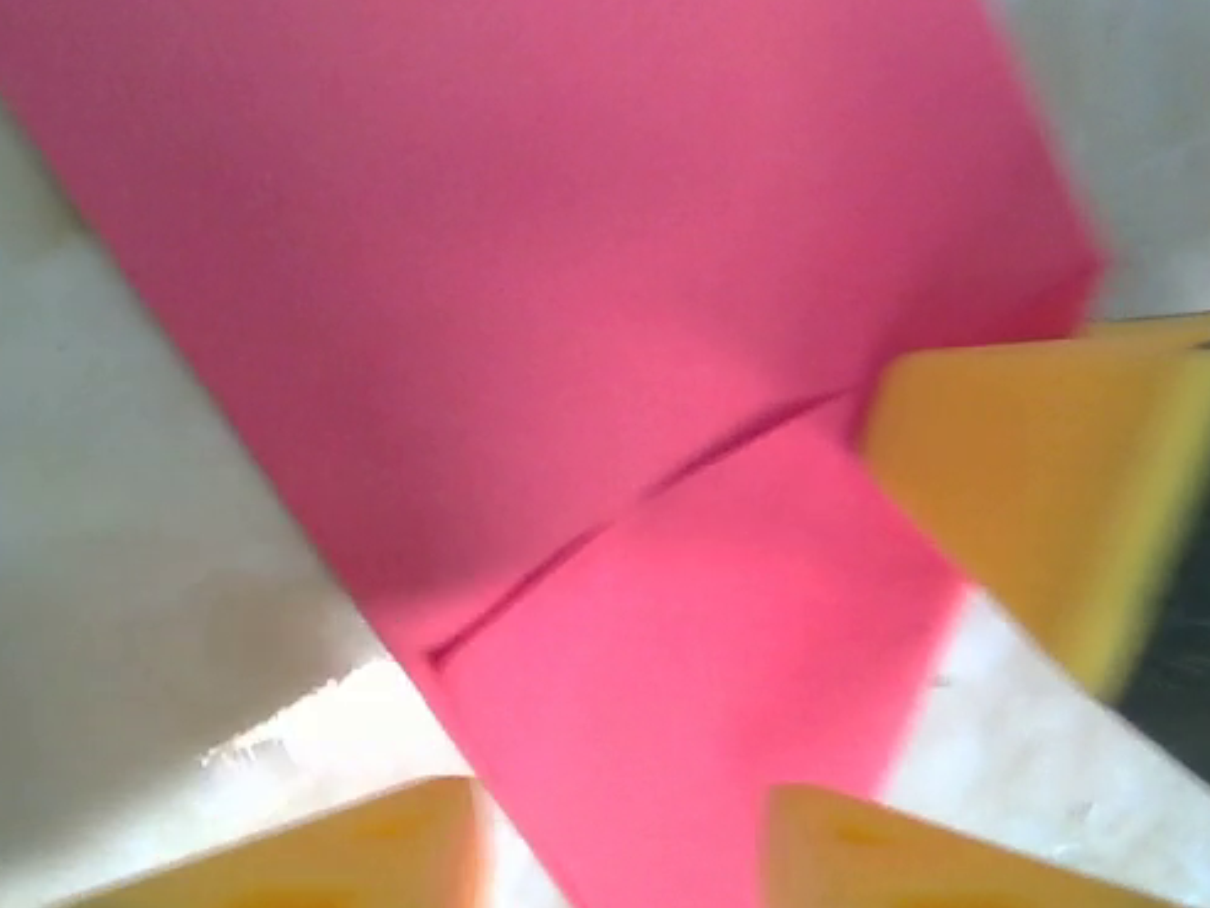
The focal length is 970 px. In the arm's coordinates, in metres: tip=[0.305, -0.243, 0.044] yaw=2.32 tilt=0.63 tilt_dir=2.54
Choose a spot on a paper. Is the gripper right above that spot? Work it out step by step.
Paper: pixel (510, 188)
Spot straight below the gripper: (483, 696)
Error right in the image ~ 0.006 m
Error up in the image ~ 0.059 m
Image right, in the arm's axes = (cos(yaw), sin(yaw)) = (cos(2.32), sin(2.32)) = (-0.681, 0.732)
Image up, in the arm's axes = (-sin(yaw), cos(yaw)) = (-0.732, -0.681)
Move = error right * image right + error up * image up = 0.006 * (-0.681, 0.732) + 0.059 * (-0.732, -0.681) = (-0.047, -0.036) m
New position = tip + move = (0.305, -0.243) + (-0.047, -0.036) = (0.258, -0.279) m
Length of the move = sqrt((-0.047)**2 + (-0.036)**2) = 0.059 m
Lined up (within 0.02 m)? 0.059 >= 0.02, so no
